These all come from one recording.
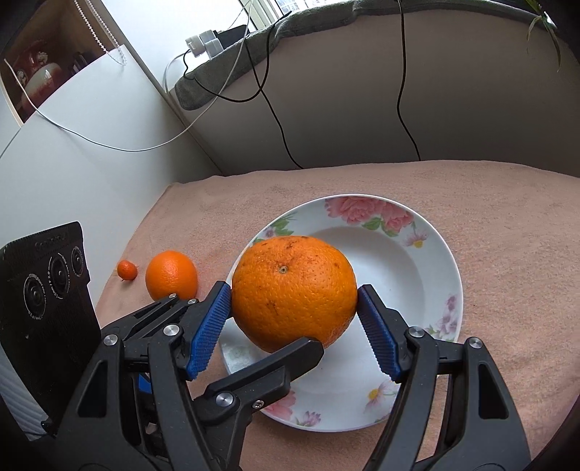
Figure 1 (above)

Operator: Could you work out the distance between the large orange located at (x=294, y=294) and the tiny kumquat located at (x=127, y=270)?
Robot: 0.360 m
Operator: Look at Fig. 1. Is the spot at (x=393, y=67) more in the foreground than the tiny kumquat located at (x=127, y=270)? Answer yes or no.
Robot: Yes
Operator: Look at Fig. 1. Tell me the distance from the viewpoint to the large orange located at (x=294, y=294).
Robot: 0.098 m
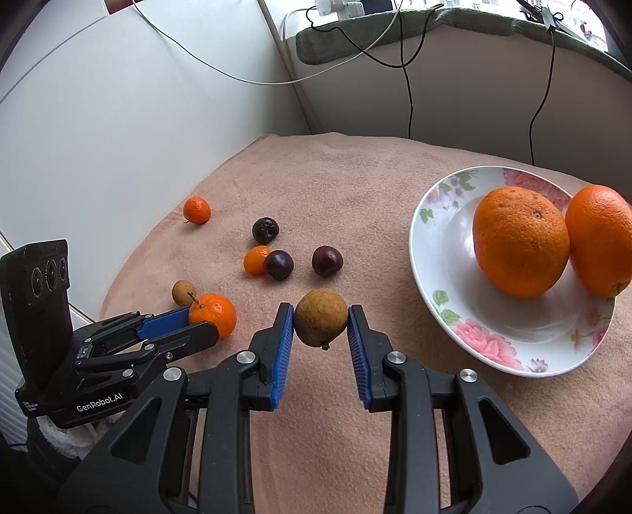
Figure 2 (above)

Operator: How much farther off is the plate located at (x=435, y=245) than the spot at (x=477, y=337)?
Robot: 0.052 m
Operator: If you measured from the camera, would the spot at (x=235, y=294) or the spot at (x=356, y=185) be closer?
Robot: The spot at (x=235, y=294)
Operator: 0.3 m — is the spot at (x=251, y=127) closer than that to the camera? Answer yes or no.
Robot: No
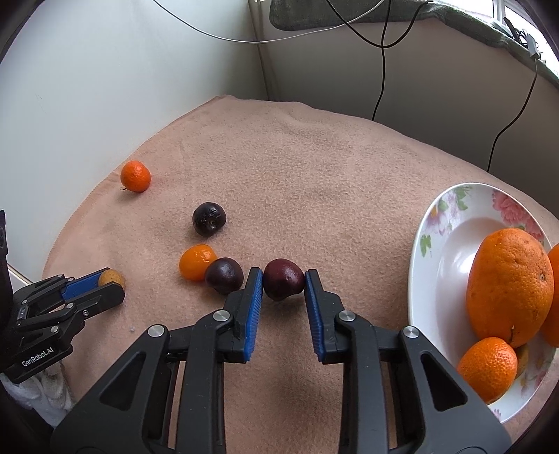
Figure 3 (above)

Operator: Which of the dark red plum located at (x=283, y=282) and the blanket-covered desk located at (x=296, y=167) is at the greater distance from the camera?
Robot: The blanket-covered desk
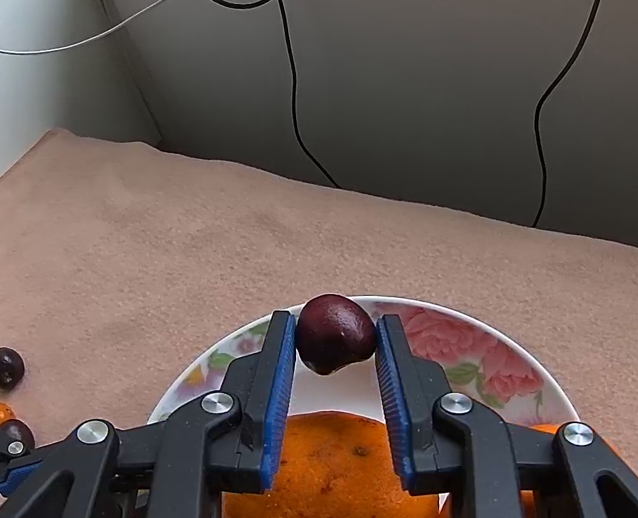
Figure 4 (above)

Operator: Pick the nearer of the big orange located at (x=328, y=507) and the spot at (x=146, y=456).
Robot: The spot at (x=146, y=456)
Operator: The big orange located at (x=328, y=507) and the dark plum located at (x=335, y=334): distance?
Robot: 0.051 m
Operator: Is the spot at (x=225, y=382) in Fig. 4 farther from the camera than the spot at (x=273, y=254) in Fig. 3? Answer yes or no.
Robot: No
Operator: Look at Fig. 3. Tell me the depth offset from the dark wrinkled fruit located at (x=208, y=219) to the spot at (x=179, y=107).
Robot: 0.141 m
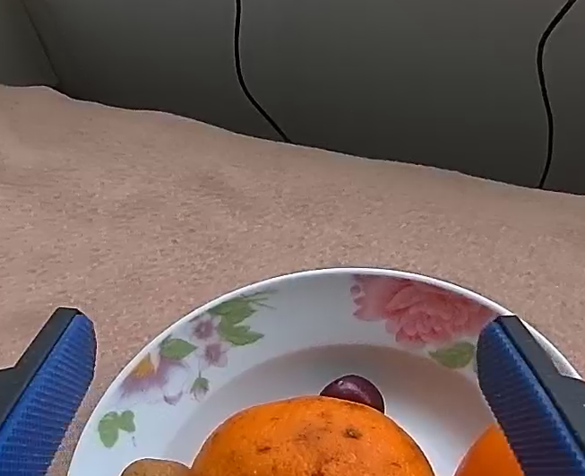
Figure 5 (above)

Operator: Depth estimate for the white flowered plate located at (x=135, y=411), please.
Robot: 0.182 m
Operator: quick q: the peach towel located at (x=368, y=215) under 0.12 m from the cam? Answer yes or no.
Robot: No
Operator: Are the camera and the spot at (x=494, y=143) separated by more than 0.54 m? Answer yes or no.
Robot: No
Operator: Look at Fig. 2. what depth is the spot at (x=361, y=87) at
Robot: 0.386 m
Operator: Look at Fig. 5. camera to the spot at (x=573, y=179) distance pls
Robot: 0.392 m
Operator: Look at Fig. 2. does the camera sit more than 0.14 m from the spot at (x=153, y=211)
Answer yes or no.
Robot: Yes
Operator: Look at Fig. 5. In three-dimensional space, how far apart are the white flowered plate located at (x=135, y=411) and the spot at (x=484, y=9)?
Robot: 0.302 m
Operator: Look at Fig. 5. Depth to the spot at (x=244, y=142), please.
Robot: 0.293 m
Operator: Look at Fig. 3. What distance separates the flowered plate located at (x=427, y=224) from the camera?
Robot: 0.107 m
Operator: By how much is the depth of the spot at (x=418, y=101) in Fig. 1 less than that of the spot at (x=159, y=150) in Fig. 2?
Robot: 0.044 m
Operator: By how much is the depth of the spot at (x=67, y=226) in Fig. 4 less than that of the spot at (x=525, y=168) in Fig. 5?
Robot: 0.119 m
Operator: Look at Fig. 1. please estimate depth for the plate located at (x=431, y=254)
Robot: 0.128 m
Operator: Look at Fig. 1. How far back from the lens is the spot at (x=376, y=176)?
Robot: 0.225 m
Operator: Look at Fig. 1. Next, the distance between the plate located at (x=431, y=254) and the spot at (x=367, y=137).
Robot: 0.280 m
